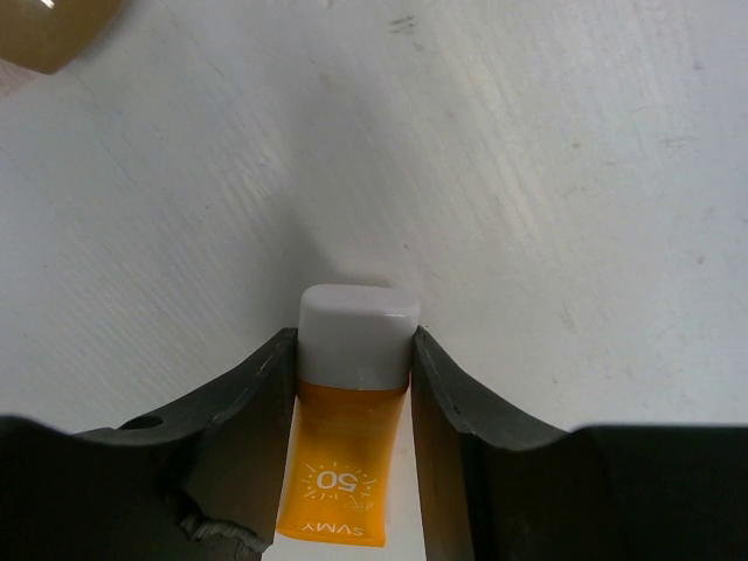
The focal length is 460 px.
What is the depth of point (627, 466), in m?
0.032
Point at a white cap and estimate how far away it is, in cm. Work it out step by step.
Pixel: (357, 330)
Opposite edges: (298, 333), (411, 341)
Apparent size = sqrt((411 - 298)^2 + (341 - 333)^2) = 113 px
True size: about 3.2 cm
Distance = focal length * true size / apparent size = 460 * 3.2 / 113 = 13.0 cm
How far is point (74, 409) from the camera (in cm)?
16.9
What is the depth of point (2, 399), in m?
0.167
